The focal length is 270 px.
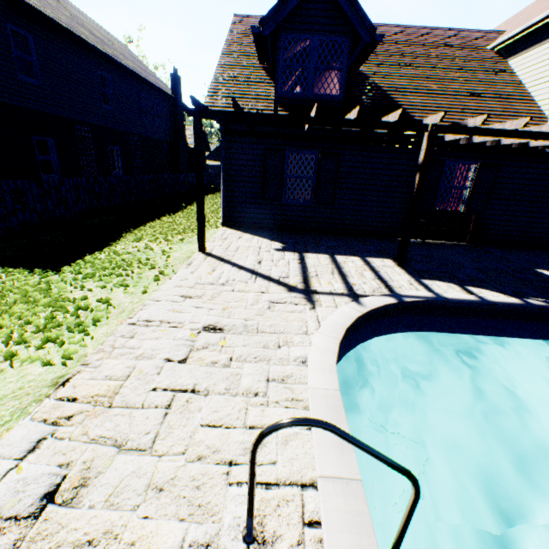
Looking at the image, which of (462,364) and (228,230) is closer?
(462,364)

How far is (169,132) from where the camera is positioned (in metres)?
23.2

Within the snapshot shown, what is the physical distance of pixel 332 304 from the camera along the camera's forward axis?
14.8 ft

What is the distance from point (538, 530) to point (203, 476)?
16.9ft

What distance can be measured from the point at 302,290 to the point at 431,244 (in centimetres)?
635

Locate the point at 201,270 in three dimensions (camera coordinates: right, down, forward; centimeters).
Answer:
(-148, -8, 552)

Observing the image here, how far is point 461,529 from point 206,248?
668cm

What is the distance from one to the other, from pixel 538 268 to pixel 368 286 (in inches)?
213

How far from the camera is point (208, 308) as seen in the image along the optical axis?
4.11 m

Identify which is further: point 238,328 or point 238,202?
point 238,202

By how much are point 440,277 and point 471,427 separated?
9.95ft

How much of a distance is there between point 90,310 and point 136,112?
62.5 ft

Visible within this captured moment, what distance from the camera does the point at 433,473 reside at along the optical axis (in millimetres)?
4539

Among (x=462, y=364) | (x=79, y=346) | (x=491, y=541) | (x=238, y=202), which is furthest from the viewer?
(x=238, y=202)

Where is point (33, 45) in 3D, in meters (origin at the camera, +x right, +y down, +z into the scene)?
(-9.18, -8.73, 10.48)

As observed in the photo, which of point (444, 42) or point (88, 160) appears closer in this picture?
point (444, 42)

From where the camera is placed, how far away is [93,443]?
2.07 m

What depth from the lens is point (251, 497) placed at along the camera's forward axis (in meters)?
1.46

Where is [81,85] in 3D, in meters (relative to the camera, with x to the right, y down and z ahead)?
(-9.16, -9.00, 13.05)

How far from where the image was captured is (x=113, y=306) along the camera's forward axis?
4.01m

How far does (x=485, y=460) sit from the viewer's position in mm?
4809

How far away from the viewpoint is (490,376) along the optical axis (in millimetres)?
5473

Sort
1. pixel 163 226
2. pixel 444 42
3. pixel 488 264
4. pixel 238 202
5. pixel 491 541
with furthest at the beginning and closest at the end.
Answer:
pixel 444 42 > pixel 238 202 > pixel 163 226 > pixel 488 264 > pixel 491 541
